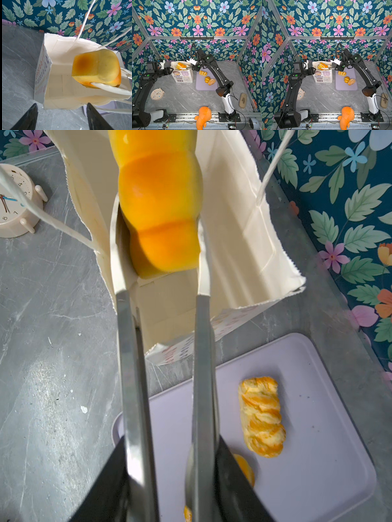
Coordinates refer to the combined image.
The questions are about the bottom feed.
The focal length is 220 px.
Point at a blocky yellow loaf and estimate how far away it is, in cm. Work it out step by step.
Pixel: (160, 215)
Edges: (120, 205), (202, 196)
Apparent size = √((202 - 120)² + (205 - 196)²) = 82 px
Physical size ≈ 4.1 cm
Distance = focal length × physical size / apparent size = 220 × 4.1 / 82 = 11.0 cm
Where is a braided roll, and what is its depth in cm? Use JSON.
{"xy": [261, 416], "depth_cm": 33.7}
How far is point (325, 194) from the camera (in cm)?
41.7
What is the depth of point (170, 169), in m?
0.103
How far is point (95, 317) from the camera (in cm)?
40.2
